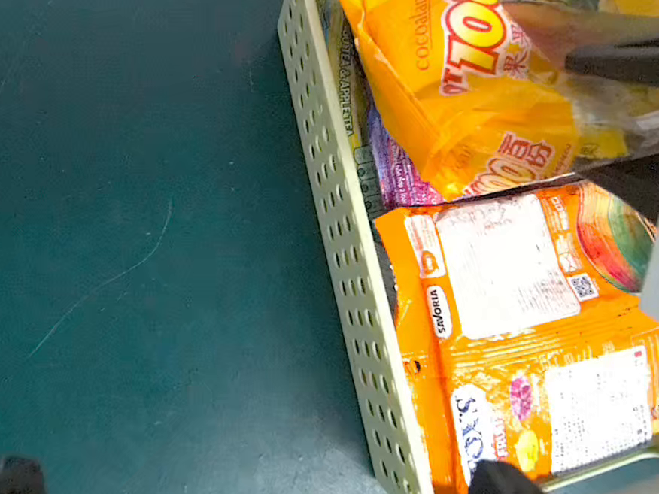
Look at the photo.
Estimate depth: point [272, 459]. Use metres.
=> 0.284 metres
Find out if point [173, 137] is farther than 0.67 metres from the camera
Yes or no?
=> No
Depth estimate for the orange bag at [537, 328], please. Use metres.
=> 0.261 metres
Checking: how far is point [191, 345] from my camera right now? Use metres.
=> 0.277 metres
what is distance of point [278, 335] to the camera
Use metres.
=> 0.293 metres
